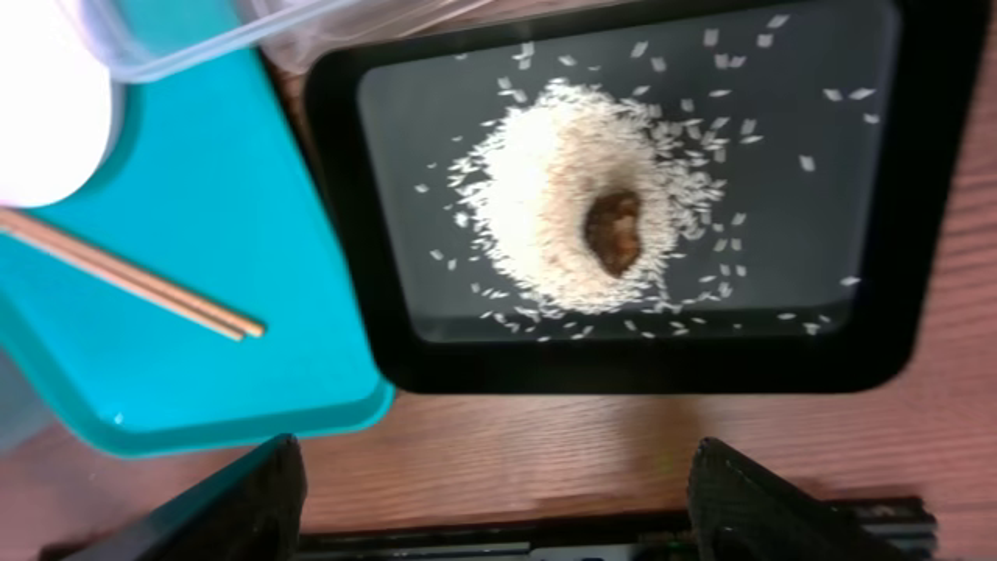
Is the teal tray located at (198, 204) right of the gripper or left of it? Left!
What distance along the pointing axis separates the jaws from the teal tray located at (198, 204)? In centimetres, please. Around 23.2 cm to go.
